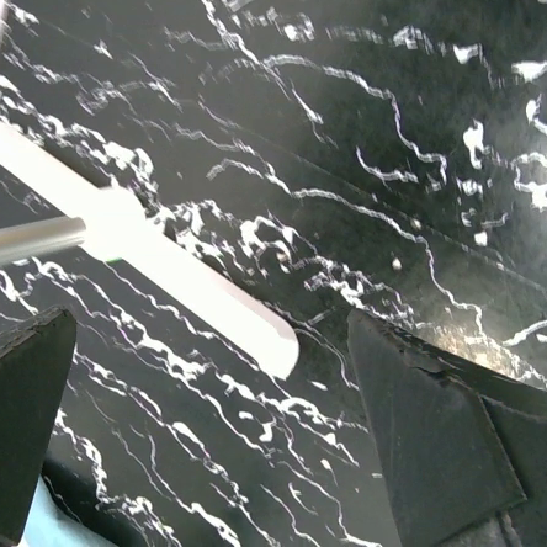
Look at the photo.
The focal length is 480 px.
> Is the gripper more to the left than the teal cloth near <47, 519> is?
no
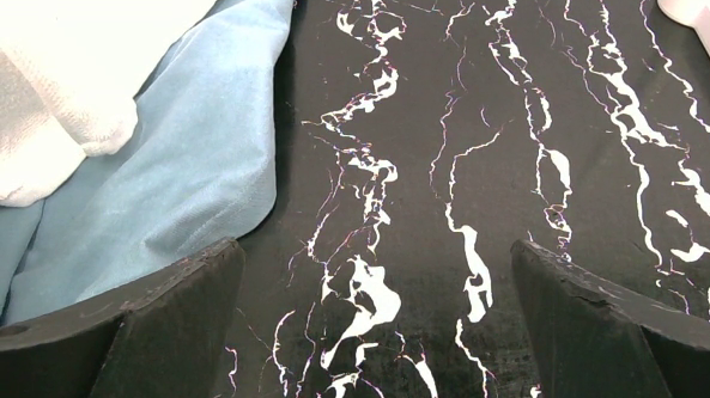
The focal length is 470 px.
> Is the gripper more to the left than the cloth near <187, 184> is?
no
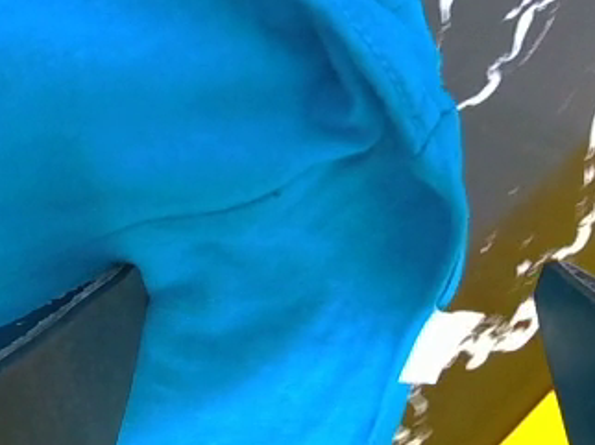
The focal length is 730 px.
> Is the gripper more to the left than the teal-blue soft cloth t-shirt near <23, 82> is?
no
